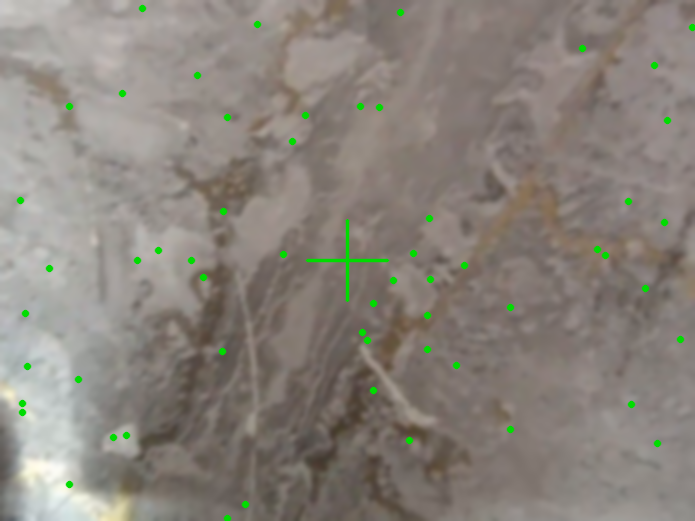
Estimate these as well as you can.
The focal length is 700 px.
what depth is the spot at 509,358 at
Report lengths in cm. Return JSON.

{"answer_cm": 11.3}

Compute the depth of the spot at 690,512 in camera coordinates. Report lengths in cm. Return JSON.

{"answer_cm": 12.2}

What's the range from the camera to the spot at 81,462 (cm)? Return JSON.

{"answer_cm": 11.2}

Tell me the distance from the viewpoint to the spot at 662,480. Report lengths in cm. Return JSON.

{"answer_cm": 12.1}

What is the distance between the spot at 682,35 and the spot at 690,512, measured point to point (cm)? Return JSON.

{"answer_cm": 7.1}

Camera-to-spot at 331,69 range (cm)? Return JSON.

{"answer_cm": 10.0}

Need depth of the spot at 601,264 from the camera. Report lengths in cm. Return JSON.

{"answer_cm": 11.1}

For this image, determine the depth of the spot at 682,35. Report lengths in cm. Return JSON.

{"answer_cm": 10.3}

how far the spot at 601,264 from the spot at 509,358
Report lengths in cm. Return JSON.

{"answer_cm": 1.9}

